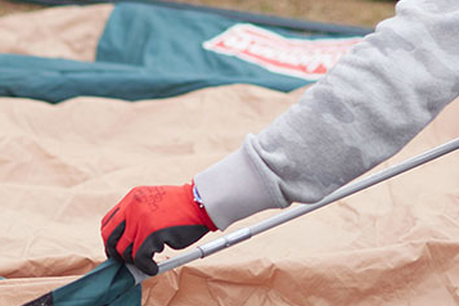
farther from lens, the red work glove at pixel x=153, y=224 or the point at x=264, y=264:
point at x=264, y=264
closest to lens, the point at x=242, y=298 or the point at x=428, y=97:
point at x=428, y=97
the point at x=121, y=95 depth from viewpoint (m):
2.99
true distance the point at x=121, y=95 to the red work glove at pixel x=153, y=224 (m):
0.97
